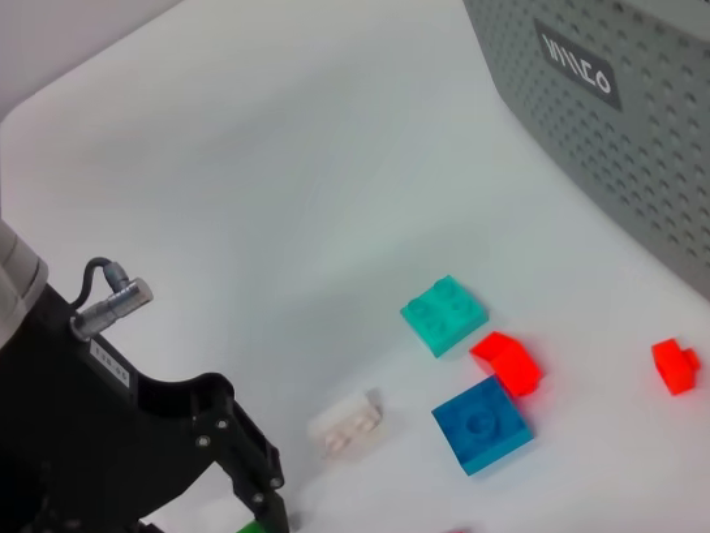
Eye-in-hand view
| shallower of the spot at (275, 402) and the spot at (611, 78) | The spot at (611, 78) |
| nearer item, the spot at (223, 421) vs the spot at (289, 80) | The spot at (223, 421) |
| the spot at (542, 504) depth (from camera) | 30.9 cm |
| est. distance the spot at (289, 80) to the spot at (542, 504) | 38.0 cm |
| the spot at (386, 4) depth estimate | 59.4 cm |
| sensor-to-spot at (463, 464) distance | 32.1 cm |
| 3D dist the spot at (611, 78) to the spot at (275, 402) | 22.4 cm |
